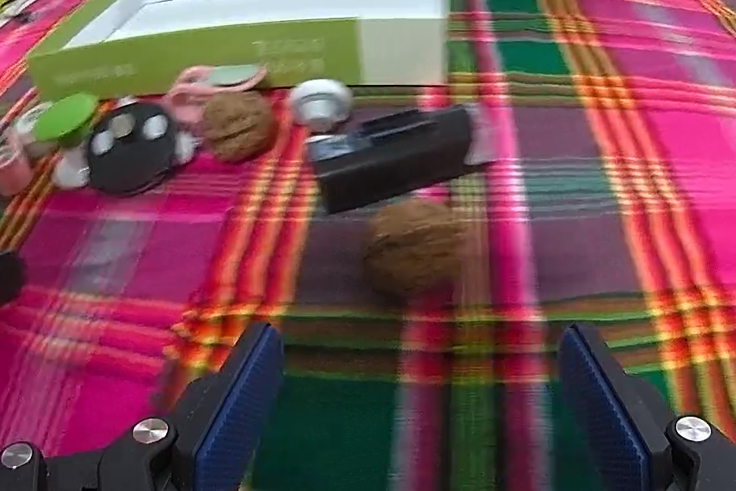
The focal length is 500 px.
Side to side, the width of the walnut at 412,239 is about 0.027m.
